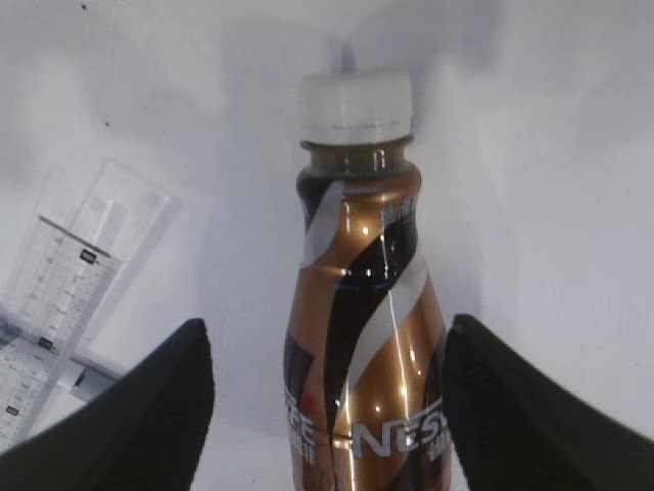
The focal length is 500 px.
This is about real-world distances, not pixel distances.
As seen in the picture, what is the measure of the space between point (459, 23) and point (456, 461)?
0.609 ft

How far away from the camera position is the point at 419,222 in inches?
7.20

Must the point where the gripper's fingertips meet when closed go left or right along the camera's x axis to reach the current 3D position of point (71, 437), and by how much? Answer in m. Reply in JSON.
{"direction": "left", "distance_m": 0.036}

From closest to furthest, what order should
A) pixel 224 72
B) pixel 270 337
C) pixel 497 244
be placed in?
pixel 224 72 → pixel 497 244 → pixel 270 337

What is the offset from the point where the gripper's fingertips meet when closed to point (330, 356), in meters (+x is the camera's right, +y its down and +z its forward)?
(0.002, 0.013, 0.026)

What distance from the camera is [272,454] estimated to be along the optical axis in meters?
0.233

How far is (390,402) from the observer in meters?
0.147

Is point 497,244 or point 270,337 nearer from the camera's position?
point 497,244

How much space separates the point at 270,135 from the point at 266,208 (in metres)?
0.027

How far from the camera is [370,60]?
0.528ft

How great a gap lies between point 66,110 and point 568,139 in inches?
6.67

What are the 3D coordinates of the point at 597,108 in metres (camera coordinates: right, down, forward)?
(0.087, -0.038, 0.164)

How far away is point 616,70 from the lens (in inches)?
6.27

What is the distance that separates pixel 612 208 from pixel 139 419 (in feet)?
0.549

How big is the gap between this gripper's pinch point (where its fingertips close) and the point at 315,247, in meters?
0.032

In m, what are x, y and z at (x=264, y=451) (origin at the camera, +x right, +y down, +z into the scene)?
(-0.030, 0.104, 0.232)

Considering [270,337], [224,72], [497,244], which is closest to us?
[224,72]

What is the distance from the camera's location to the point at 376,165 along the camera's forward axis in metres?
0.136

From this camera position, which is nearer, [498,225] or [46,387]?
[498,225]

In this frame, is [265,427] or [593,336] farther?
[265,427]

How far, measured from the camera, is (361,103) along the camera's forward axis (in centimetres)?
13.1

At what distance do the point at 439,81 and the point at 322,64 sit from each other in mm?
38

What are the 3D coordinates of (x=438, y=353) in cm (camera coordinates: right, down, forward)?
(3.4, 4.0, 15.6)

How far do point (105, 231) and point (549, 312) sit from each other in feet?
0.566

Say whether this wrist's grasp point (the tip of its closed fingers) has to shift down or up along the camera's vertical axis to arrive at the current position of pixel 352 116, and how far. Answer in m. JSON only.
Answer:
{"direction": "up", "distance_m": 0.054}

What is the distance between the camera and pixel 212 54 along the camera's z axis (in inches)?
6.39

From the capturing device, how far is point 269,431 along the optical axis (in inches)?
8.94
